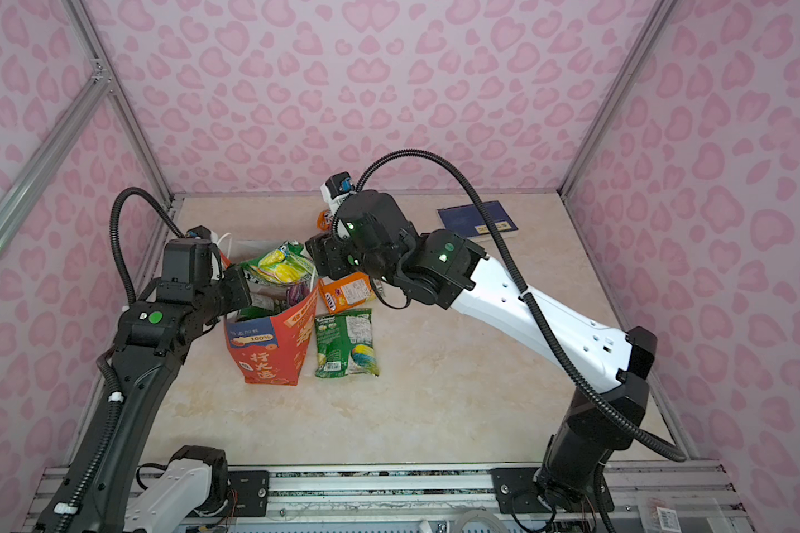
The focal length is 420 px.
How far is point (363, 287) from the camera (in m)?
0.99
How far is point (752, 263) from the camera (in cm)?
72.2
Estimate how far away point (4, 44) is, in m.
0.69
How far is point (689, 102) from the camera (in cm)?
83.6
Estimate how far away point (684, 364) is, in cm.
86.5
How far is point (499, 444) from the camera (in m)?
0.81
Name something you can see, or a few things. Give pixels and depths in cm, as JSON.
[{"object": "large green snack packet", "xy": [344, 340], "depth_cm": 90.0}, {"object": "aluminium base rail", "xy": [391, 486], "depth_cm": 76.1}]
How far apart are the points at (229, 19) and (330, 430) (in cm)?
87.3
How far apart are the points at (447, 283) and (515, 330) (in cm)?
9.3
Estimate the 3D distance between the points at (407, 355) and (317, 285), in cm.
25.8
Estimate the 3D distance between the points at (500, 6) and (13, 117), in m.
0.95
